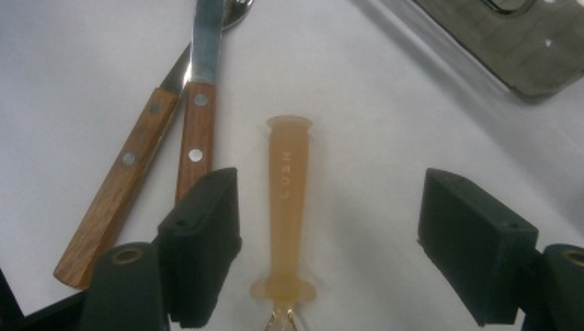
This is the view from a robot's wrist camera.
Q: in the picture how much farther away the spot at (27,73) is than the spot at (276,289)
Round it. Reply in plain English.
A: Around 5 centimeters, I think.
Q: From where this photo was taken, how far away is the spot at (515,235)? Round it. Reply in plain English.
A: 6 centimeters.
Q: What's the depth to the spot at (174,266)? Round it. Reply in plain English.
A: The spot at (174,266) sits about 7 centimeters away.
